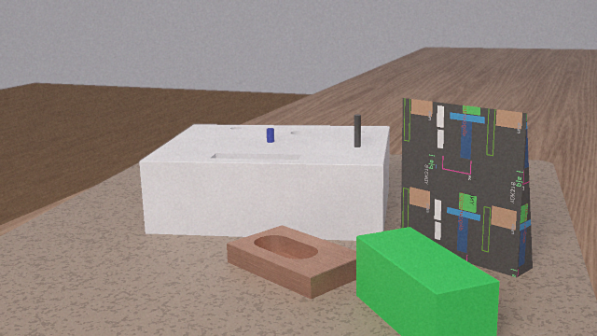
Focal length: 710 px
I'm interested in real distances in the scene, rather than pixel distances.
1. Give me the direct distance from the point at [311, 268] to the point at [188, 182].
5.6 inches
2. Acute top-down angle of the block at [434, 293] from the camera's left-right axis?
69°
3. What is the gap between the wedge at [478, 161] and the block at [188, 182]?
0.5 inches
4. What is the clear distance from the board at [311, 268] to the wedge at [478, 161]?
2.4 inches
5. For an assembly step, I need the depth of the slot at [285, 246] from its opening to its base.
0.5 inches
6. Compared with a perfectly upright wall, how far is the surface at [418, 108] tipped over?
0°
